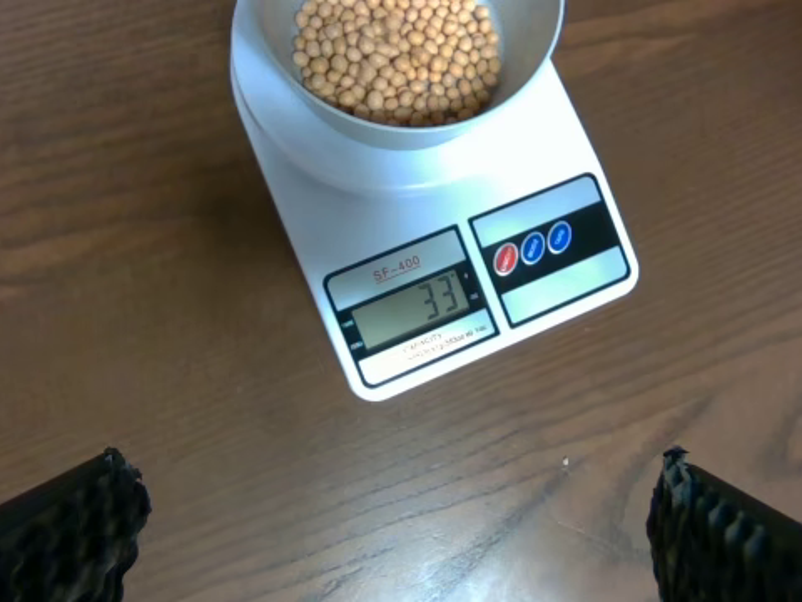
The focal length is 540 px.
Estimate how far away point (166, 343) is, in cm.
25.5
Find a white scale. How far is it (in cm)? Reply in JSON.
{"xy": [458, 236], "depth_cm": 25.4}
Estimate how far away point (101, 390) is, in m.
0.250
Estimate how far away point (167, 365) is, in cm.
25.4
